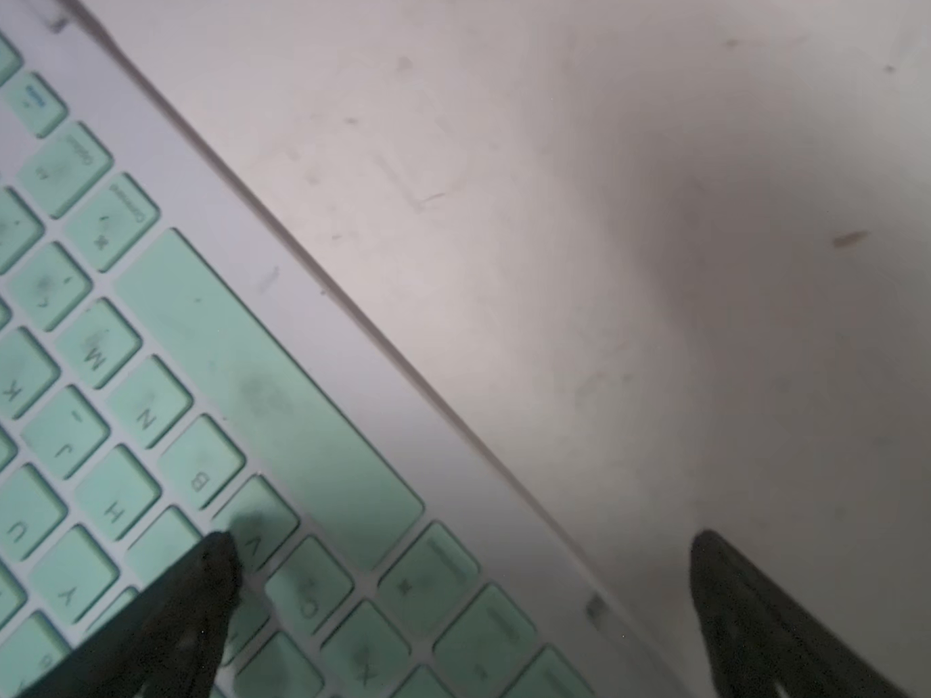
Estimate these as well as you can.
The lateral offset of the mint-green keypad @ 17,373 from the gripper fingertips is 3.6 inches to the left.
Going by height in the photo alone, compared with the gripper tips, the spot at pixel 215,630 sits lower.
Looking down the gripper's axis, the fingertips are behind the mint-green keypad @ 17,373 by 0.6 inches.
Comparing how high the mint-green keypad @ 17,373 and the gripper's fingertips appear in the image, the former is higher.
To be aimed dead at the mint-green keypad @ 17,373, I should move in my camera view up.
